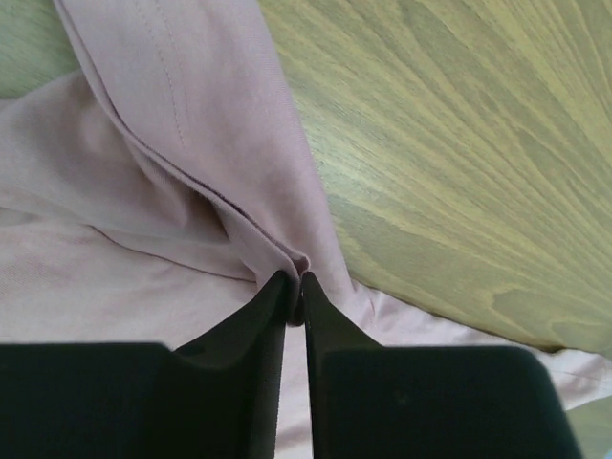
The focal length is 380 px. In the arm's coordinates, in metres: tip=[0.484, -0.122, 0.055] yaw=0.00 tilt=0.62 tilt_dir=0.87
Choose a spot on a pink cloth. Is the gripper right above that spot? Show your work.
Pink cloth: pixel (160, 185)
Where the gripper would land: (281, 260)
Error right in the picture ≈ -0.042 m
Error up in the picture ≈ 0.036 m
Picture right, in the arm's axes = (cos(yaw), sin(yaw)) = (cos(0.00), sin(0.00)) = (1.000, 0.000)
Picture up, in the arm's axes = (-sin(yaw), cos(yaw)) = (0.000, 1.000)
Move = error right × picture right + error up × picture up = -0.042 × (1.000, 0.000) + 0.036 × (0.000, 1.000) = (-0.042, 0.036) m
Goal = tip + move = (0.484, -0.122) + (-0.042, 0.036) = (0.442, -0.086) m
Distance to move = √((-0.042)² + 0.036²) = 0.055 m
Lined up (within 0.02 m)? 0.055 ≥ 0.02, so no
